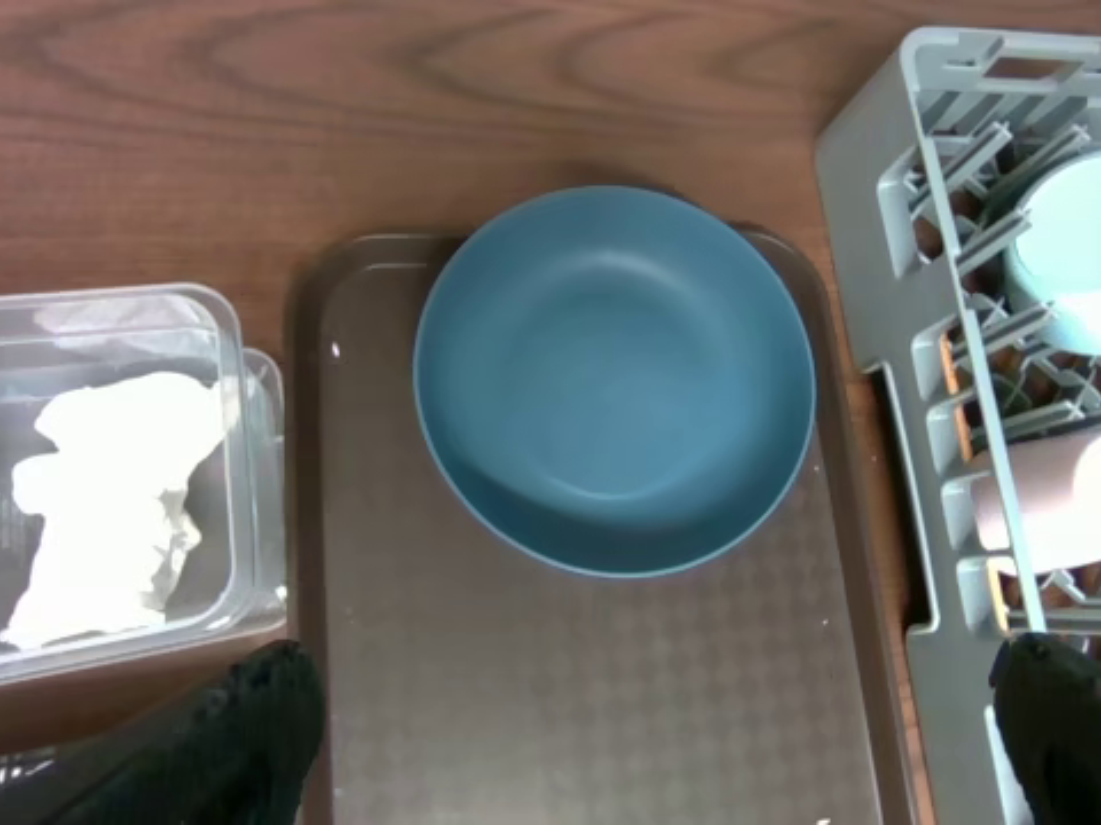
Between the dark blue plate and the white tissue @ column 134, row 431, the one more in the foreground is the white tissue.
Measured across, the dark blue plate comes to 20.0 cm.
